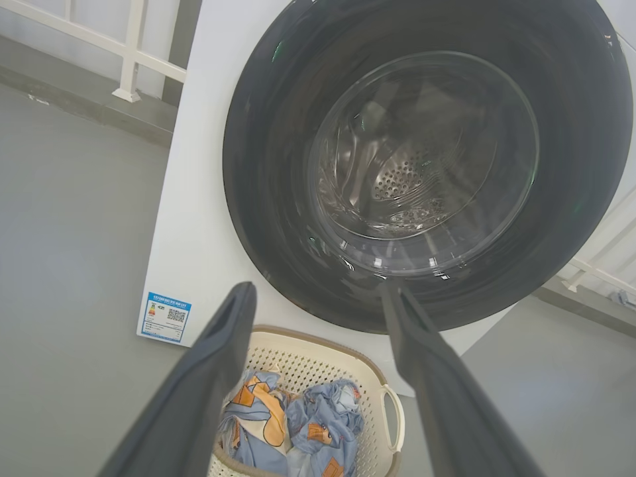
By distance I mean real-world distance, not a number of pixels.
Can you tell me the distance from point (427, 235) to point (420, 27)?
0.949 feet

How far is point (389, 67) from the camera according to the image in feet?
1.114

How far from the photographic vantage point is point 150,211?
2.667ft

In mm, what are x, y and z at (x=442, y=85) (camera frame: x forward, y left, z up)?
(366, -143, 176)

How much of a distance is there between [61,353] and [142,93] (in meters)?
0.870

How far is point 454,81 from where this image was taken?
1.184ft

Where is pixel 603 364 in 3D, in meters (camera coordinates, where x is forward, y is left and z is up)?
(1.244, -1.142, -0.504)

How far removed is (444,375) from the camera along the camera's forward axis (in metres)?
0.073

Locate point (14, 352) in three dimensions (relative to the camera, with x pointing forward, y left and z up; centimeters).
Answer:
(47.1, 44.0, -16.6)

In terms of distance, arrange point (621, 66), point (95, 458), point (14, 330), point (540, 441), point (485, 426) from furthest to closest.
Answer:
1. point (540, 441)
2. point (14, 330)
3. point (95, 458)
4. point (621, 66)
5. point (485, 426)

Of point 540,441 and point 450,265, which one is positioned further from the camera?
point 540,441

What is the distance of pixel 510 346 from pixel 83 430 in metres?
1.142

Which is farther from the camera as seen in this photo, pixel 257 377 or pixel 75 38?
pixel 75 38

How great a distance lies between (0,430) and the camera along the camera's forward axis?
0.398 metres

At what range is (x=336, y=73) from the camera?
1.078 ft

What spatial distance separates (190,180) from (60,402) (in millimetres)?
361

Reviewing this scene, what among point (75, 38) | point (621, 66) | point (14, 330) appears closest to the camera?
point (621, 66)

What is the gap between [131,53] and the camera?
3.047 feet

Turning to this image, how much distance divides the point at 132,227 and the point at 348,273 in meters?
0.548

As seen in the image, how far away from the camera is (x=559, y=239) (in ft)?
1.384

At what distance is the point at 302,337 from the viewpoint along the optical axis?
56.0 cm

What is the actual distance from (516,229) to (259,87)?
37.0 centimetres

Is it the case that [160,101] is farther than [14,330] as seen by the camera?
Yes
